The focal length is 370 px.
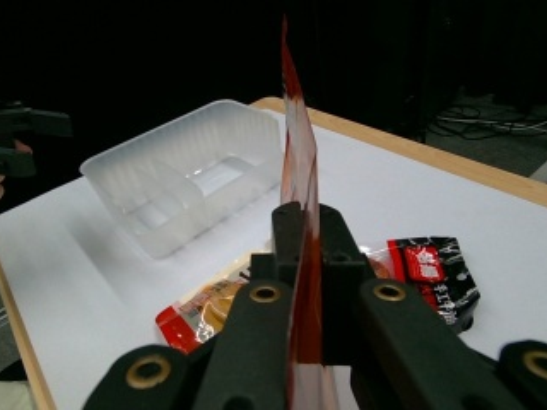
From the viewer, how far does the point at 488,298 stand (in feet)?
1.125

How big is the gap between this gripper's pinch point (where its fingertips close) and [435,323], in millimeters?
57

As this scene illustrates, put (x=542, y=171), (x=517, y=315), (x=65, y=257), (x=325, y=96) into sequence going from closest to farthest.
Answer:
(x=517, y=315), (x=65, y=257), (x=542, y=171), (x=325, y=96)

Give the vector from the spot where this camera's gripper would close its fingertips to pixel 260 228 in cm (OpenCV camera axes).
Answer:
(-2.4, 2.2, 35.0)

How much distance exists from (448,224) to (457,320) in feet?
0.468

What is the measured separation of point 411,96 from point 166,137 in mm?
1524

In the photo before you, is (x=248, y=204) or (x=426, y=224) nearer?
(x=426, y=224)

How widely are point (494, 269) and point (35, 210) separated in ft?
1.997

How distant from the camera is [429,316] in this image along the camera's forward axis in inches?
2.44

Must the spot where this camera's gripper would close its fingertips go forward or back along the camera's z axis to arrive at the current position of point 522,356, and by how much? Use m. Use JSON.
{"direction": "back", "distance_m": 0.059}

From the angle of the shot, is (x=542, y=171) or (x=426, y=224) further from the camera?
(x=542, y=171)

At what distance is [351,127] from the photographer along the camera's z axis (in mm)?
659

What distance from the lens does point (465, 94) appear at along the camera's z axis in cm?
217.1

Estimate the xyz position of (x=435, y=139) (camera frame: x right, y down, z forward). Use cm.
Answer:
(80.8, -33.0, 185.8)

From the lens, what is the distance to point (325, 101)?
69.82 inches

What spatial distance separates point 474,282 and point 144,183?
1.386ft

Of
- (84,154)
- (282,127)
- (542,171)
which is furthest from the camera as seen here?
(542,171)

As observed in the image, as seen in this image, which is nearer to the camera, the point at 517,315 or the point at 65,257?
the point at 517,315

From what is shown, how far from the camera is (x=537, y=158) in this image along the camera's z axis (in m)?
1.638

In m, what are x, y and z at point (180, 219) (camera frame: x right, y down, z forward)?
(-0.107, 0.017, 0.428)

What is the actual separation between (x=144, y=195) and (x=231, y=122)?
171mm

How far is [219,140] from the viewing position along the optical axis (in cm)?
58.2

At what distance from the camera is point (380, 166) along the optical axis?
53.0 centimetres

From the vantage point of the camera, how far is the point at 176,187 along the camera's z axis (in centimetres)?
48.4

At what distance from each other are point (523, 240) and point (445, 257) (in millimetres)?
103

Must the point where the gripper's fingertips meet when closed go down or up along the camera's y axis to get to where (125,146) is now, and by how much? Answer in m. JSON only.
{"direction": "up", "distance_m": 0.084}

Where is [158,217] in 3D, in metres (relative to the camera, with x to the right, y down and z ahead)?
(-0.158, 0.017, 0.507)
